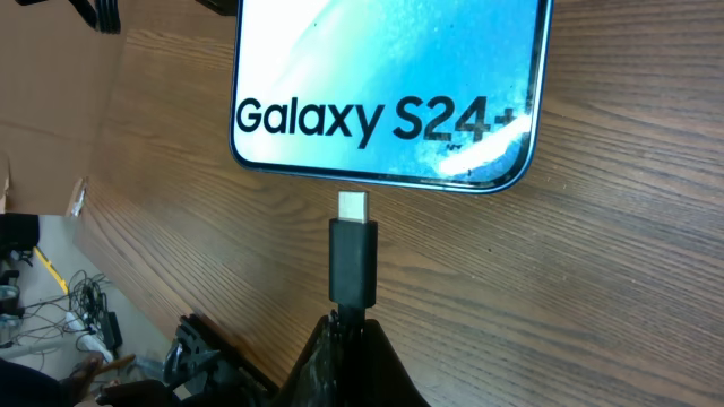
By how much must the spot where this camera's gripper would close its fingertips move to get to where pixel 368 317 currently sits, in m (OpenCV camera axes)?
(0.009, 0.079, 0.267)

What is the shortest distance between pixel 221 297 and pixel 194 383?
0.105m

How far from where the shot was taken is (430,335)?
1.078ft

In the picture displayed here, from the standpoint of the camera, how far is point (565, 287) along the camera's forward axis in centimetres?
27.8

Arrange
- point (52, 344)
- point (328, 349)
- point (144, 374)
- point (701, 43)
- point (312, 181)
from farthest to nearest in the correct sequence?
point (52, 344) > point (144, 374) > point (312, 181) > point (701, 43) > point (328, 349)

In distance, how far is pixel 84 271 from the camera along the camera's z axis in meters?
2.475

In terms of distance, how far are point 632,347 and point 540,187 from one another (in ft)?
0.423

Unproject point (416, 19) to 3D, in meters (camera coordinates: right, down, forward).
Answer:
(0.012, -0.039, 0.077)

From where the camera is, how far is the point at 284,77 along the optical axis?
0.089m

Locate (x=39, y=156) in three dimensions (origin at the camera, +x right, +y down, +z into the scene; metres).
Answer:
(-0.567, -0.080, 0.645)

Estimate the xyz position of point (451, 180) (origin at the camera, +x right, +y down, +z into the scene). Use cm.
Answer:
(1.9, -0.4, 7.6)

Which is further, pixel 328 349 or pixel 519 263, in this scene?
pixel 519 263

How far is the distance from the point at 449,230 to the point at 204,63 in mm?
441

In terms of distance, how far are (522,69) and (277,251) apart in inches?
15.45

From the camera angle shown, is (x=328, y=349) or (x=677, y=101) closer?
(x=328, y=349)

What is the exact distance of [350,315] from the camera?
0.086 metres

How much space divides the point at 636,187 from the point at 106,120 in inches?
31.80

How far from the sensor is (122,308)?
2.215 meters

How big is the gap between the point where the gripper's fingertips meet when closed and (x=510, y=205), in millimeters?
246

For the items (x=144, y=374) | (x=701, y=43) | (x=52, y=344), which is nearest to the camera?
(x=701, y=43)

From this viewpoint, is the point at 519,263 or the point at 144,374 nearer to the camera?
the point at 519,263

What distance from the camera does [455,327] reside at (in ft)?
1.042

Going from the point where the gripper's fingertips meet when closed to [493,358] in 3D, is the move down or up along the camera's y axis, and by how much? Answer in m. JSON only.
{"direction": "down", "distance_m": 0.094}

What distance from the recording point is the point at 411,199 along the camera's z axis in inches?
13.78

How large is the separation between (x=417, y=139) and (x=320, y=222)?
0.331 metres

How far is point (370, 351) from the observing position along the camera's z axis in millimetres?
73

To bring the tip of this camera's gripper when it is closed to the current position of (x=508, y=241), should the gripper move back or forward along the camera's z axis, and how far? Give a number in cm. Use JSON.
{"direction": "forward", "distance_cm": 20.7}
